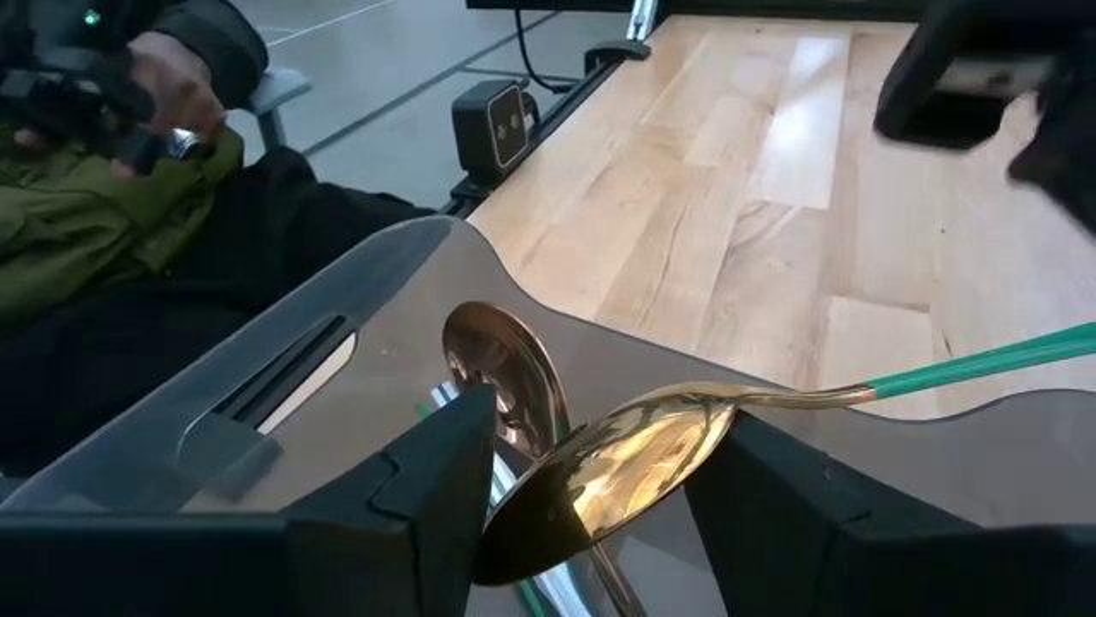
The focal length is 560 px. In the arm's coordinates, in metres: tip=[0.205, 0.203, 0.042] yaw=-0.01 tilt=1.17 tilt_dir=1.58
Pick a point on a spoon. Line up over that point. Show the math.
Spoon: pixel (643, 446)
Going straight down, the gripper lands at: (591, 554)
Error right in the image ≈ 0.006 m
Error up in the image ≈ -0.016 m (measured parallel to the ground, though from here the point appears above the landing spot)
Image right, in the arm's axes = (cos(yaw), sin(yaw)) = (cos(-0.01), sin(-0.01)) = (1.000, -0.010)
Image up, in the arm's axes = (-sin(yaw), cos(yaw)) = (0.010, 1.000)
Move = error right × image right + error up × image up = 0.006 × (1.000, -0.010) + (-0.016) × (0.010, 1.000) = (0.006, -0.016) m
New position = tip + move = (0.205, 0.203) + (0.006, -0.016) = (0.211, 0.187) m
Length of the move = √(0.006² + (-0.016)²) = 0.017 m
Lined up to begin with (within 0.02 m)? 0.017 < 0.02, so yes
